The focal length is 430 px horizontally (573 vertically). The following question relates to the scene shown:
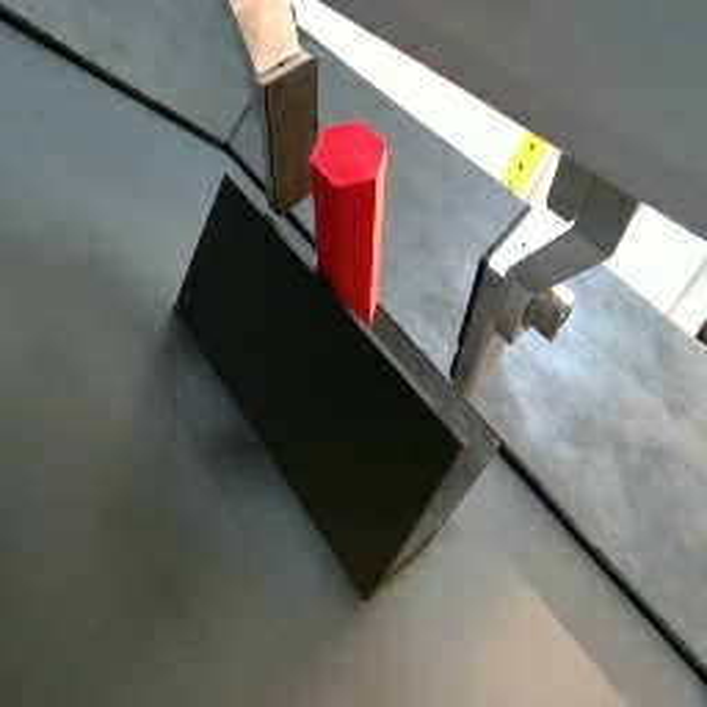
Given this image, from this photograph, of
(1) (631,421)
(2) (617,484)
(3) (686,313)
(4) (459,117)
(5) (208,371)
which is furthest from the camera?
(4) (459,117)

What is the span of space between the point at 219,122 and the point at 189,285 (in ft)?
1.178

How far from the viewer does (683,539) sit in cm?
30.2

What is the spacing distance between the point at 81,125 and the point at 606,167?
0.973ft

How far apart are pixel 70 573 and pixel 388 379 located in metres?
0.086

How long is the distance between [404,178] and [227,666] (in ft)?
1.421

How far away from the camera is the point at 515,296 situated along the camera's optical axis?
0.104 metres

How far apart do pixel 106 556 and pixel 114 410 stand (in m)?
0.039

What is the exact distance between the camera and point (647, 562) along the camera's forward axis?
0.969 feet

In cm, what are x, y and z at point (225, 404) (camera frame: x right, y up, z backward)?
(-4.4, -1.3, -15.8)

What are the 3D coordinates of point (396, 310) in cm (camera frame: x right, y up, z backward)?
(4.6, 3.1, -39.2)

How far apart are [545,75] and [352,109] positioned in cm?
49.6

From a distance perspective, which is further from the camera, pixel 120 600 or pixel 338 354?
pixel 338 354

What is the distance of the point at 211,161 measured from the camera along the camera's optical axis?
419 mm

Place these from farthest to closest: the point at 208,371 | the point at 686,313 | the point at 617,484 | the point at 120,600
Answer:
the point at 686,313 > the point at 617,484 > the point at 208,371 > the point at 120,600

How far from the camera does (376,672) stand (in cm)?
11.6

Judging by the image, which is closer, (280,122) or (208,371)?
(280,122)

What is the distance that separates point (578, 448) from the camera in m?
0.332

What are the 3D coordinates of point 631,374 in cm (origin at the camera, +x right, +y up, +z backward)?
(24.0, -1.1, -36.0)

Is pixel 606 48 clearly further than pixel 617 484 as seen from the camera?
No

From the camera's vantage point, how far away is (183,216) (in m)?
0.267

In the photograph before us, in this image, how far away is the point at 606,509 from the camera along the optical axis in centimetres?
31.1

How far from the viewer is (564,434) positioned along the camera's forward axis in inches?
13.25
